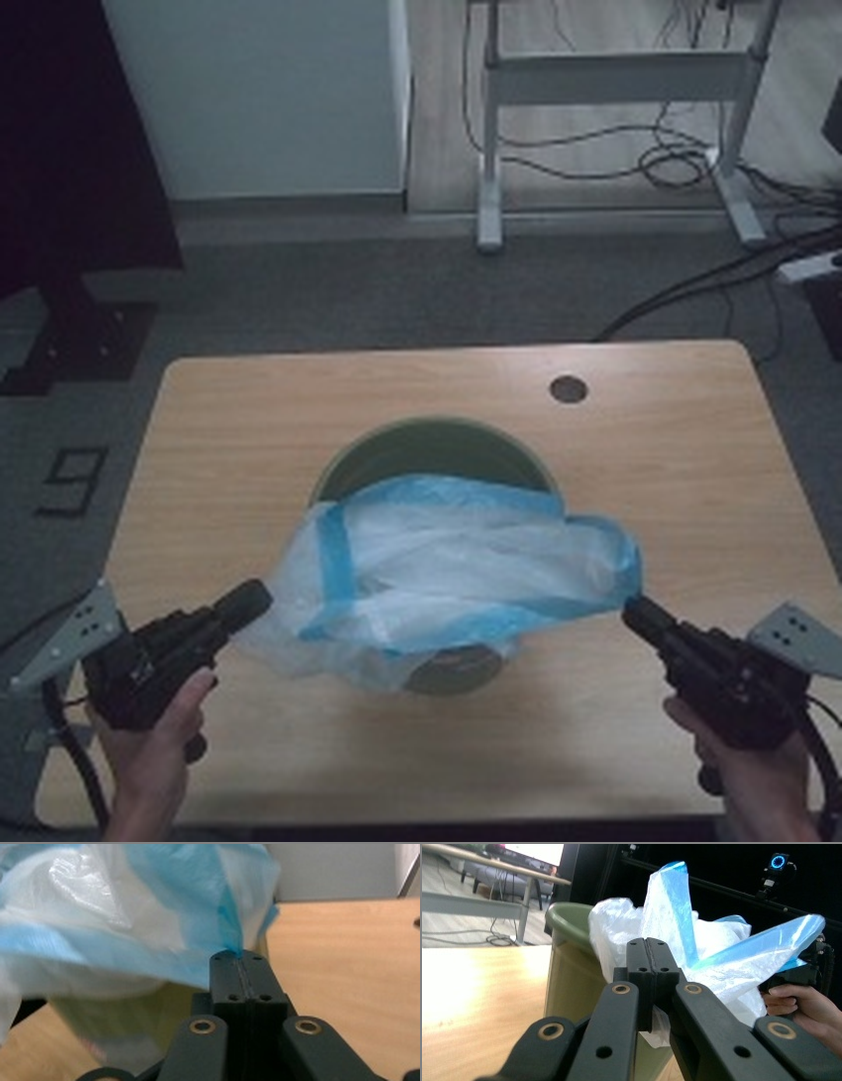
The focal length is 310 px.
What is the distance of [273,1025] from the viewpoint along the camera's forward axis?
8.0 centimetres

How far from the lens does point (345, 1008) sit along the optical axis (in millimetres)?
342

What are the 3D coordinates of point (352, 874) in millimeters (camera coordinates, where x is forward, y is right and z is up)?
(1764, 808, 494)

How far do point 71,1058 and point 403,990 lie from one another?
40.9 cm

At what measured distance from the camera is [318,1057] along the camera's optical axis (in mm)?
62

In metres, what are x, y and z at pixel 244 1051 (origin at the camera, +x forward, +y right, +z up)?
(0.081, 0.009, -0.023)

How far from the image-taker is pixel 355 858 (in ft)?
5.622

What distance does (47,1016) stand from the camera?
0.537 m

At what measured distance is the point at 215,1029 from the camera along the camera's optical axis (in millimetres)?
69

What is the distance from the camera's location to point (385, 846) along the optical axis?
160.1 cm

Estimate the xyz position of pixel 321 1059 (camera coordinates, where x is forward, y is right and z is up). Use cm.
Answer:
(6.1, 2.2, -1.9)

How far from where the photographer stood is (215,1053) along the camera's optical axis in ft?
0.205

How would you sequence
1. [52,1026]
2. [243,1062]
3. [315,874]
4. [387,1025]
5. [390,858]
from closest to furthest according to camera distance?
[243,1062] → [387,1025] → [52,1026] → [390,858] → [315,874]

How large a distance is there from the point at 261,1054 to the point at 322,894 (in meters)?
2.017

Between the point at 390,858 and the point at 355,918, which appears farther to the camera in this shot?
the point at 390,858

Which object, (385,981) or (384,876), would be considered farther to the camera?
(384,876)

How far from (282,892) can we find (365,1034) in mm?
1880

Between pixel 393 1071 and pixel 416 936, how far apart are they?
0.230 metres

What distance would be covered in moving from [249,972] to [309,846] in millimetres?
1929

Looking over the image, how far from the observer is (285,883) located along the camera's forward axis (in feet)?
6.654

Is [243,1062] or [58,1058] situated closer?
[243,1062]

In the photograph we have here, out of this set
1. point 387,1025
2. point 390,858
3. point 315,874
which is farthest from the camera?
point 315,874
